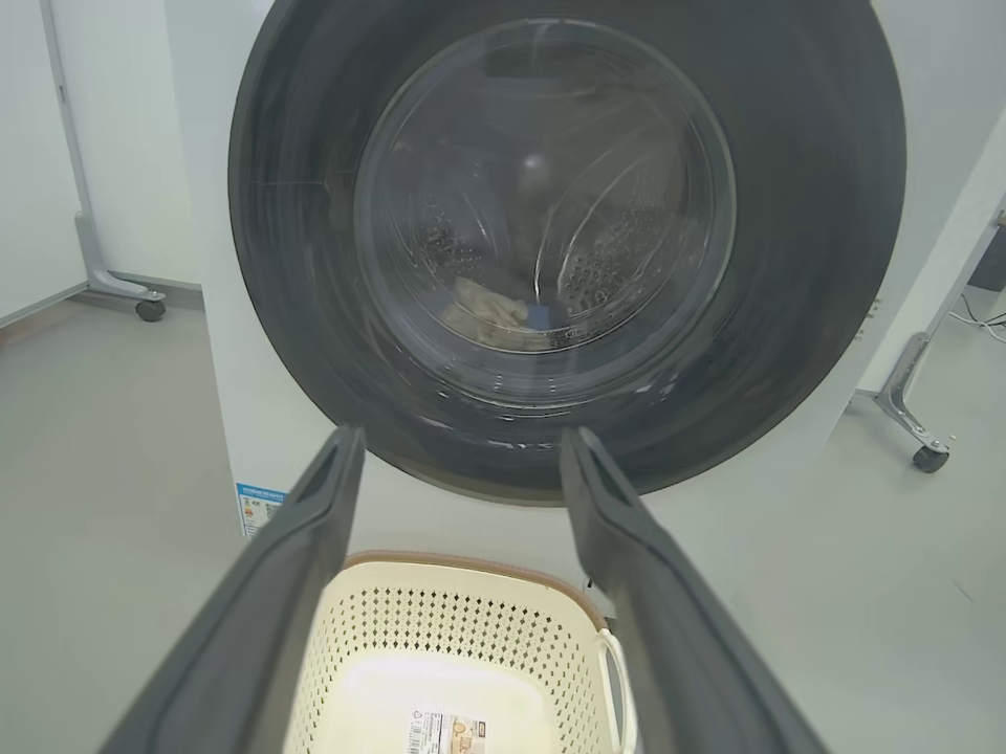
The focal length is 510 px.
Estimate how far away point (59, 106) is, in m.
1.039
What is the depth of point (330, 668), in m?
0.526
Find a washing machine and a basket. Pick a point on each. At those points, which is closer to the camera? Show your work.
Washing machine: pixel (551, 202), depth: about 42.6 cm
Basket: pixel (463, 650), depth: about 56.6 cm
Comparison: 42.6 < 56.6
Closer to the camera: washing machine
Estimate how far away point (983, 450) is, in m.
1.095
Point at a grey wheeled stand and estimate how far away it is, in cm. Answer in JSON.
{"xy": [934, 453], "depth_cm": 98.5}
